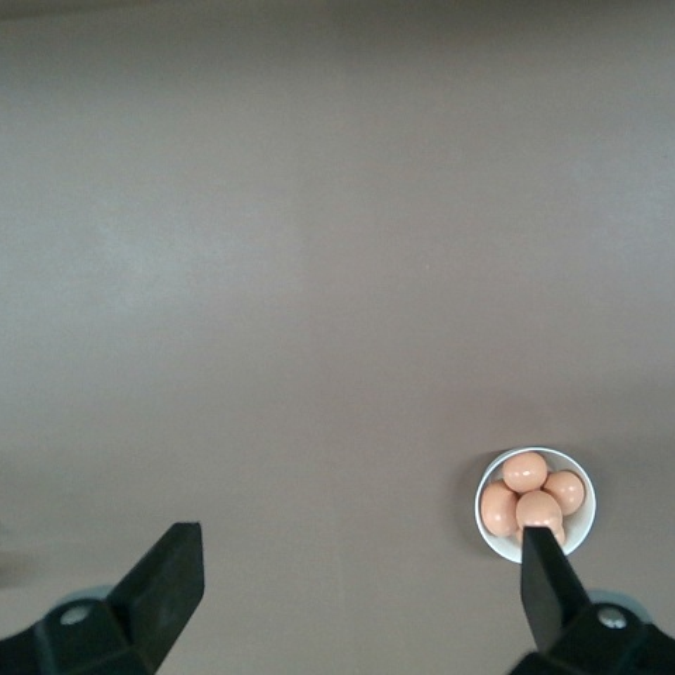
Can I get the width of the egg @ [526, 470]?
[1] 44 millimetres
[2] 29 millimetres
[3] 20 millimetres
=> 1
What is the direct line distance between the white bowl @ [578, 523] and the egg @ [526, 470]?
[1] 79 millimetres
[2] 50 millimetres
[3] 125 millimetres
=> 1
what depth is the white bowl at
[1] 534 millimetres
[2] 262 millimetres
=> 1
